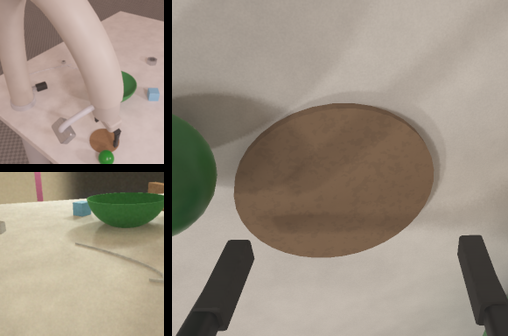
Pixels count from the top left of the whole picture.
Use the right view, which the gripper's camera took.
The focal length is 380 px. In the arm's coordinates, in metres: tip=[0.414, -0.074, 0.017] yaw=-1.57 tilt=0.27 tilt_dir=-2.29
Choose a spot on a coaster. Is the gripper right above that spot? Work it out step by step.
Coaster: pixel (333, 180)
Spot straight below the gripper: (346, 204)
Gap right in the image ≈ -0.005 m
Gap up in the image ≈ 0.015 m
Image right, in the arm's axes = (cos(yaw), sin(yaw)) = (cos(-1.57), sin(-1.57)) = (0.001, -1.000)
Image up, in the arm's axes = (-sin(yaw), cos(yaw)) = (1.000, 0.001)
Move = gap right · image right + gap up · image up = -0.005 · (0.001, -1.000) + 0.015 · (1.000, 0.001) = (0.015, 0.005) m
Target = tip + move = (0.414, -0.074) + (0.015, 0.005) = (0.429, -0.069) m
Length of the move = √(0.015² + 0.005²) = 0.016 m
Lined up (within 0.02 m)? 0.016 < 0.02, so yes
